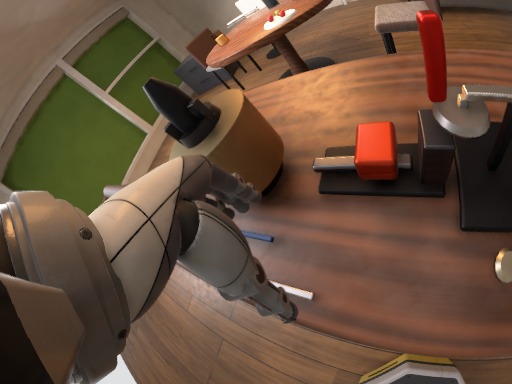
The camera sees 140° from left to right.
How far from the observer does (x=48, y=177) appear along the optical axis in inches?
89.04

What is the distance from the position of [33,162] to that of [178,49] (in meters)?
3.713

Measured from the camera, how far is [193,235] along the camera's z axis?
0.082m

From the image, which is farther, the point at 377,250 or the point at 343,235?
the point at 343,235

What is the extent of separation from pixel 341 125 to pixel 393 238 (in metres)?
0.231

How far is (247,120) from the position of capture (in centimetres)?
28.8

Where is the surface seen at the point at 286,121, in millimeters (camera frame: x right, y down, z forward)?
(71, -163, 463)

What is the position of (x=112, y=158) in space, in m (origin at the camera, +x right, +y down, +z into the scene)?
(-2.647, -0.618, 3.201)

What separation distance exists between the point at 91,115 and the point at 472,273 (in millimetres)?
4436

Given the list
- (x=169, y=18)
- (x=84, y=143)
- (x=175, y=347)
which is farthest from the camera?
(x=169, y=18)

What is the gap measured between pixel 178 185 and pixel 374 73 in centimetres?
48.5

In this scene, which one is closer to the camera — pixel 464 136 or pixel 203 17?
pixel 464 136

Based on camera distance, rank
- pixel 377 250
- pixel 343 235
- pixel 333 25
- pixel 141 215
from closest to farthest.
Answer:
pixel 141 215 < pixel 377 250 < pixel 343 235 < pixel 333 25

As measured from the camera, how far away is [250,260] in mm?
102

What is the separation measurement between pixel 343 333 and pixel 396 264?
0.111 meters

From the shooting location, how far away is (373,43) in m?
1.537

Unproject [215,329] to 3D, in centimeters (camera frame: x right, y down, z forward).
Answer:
(-27.9, 94.8, 121.1)

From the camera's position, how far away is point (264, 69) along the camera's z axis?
2558 millimetres

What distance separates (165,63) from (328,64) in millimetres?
3836

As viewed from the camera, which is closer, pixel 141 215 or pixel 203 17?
pixel 141 215

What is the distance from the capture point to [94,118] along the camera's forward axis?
2843mm

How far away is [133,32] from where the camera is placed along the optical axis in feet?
10.056

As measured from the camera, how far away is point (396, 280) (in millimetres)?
203
